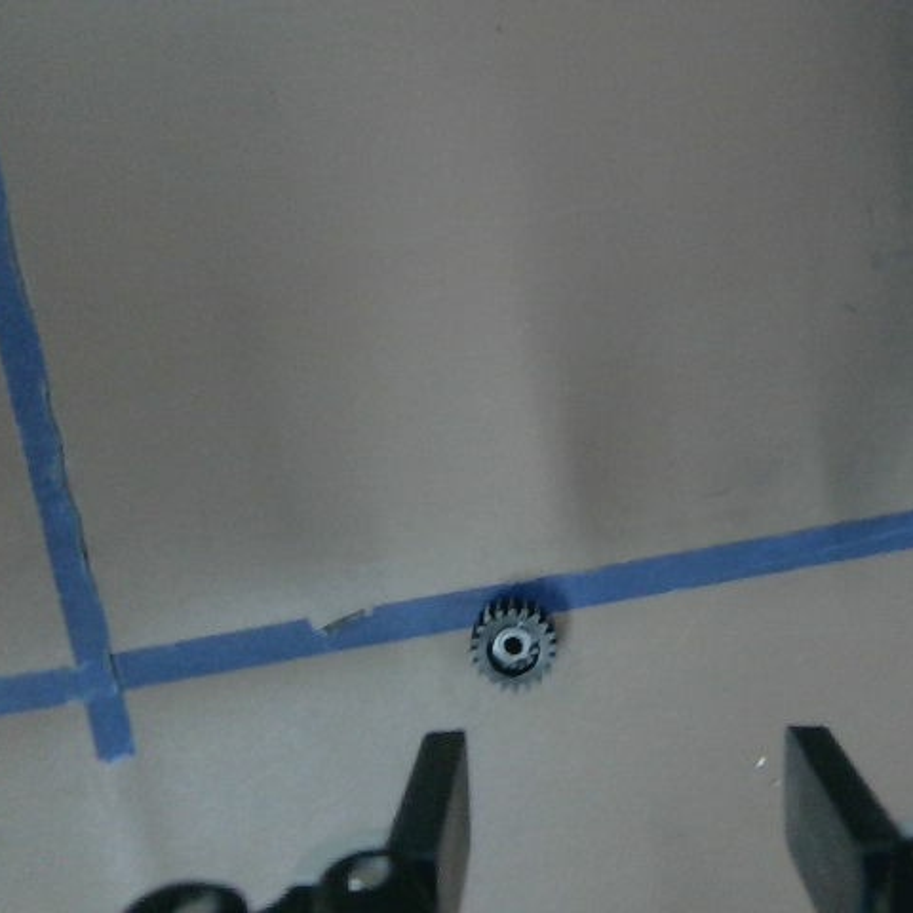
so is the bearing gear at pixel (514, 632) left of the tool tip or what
Yes
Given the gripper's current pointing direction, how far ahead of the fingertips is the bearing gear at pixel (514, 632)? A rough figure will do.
6 cm
